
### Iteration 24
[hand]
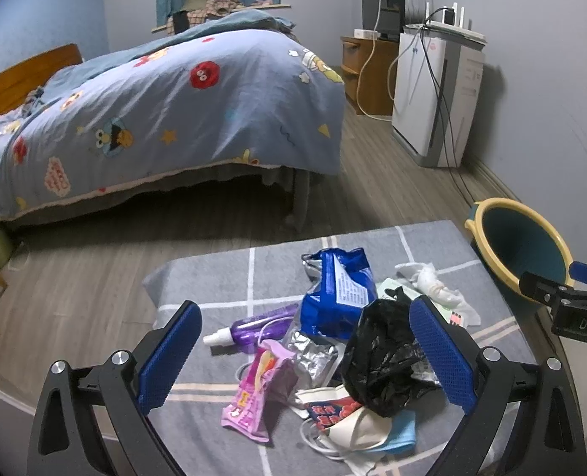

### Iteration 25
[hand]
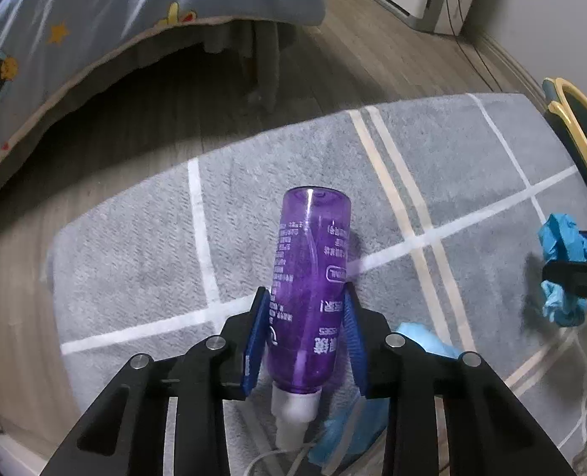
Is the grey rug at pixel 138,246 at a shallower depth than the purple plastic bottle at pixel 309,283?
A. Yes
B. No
B

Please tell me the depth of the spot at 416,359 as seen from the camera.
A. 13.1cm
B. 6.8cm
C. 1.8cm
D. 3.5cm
B

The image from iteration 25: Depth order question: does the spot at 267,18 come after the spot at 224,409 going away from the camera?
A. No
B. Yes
B

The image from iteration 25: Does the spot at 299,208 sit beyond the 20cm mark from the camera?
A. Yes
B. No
B

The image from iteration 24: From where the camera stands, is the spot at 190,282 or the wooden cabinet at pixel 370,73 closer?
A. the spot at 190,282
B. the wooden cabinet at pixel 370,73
A

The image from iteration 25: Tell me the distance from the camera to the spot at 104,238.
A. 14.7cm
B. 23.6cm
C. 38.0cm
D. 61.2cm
A

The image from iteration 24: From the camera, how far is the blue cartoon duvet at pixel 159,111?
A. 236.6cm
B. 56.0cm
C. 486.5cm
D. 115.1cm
B

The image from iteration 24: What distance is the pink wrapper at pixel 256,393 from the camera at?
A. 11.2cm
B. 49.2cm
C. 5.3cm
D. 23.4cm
D

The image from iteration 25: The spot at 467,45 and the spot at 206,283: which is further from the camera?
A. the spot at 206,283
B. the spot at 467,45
B

